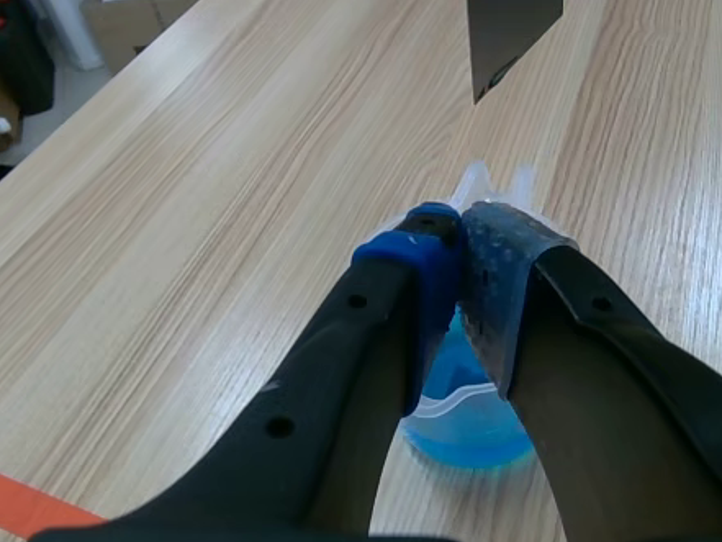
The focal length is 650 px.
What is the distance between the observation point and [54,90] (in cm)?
228.3

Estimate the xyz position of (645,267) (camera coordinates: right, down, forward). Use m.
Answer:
(0.154, -0.002, 0.340)

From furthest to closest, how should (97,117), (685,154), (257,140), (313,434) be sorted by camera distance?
1. (97,117)
2. (257,140)
3. (685,154)
4. (313,434)

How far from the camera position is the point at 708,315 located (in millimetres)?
313

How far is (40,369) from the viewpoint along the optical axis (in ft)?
1.223

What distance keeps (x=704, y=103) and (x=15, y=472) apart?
467mm

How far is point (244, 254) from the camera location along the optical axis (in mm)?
403

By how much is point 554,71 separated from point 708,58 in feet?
0.371

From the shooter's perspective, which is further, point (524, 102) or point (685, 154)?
point (524, 102)

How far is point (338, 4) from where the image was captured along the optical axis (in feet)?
2.016

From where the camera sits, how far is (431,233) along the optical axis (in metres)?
0.114

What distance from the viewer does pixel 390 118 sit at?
472 millimetres

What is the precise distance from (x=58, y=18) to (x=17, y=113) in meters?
0.402

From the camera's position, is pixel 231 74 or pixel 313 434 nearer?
pixel 313 434

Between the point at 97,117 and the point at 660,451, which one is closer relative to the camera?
the point at 660,451

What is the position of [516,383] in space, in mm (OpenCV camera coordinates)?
(27, 19, 111)

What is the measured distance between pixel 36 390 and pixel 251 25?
1.313 ft

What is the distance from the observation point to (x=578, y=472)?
0.296ft

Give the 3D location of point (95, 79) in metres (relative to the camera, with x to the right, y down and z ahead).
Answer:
(-0.937, -0.680, 2.296)

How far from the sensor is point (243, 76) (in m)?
0.552

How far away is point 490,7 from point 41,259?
37.9cm

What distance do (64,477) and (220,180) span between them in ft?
0.712

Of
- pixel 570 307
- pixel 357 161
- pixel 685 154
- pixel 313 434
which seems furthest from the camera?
pixel 357 161
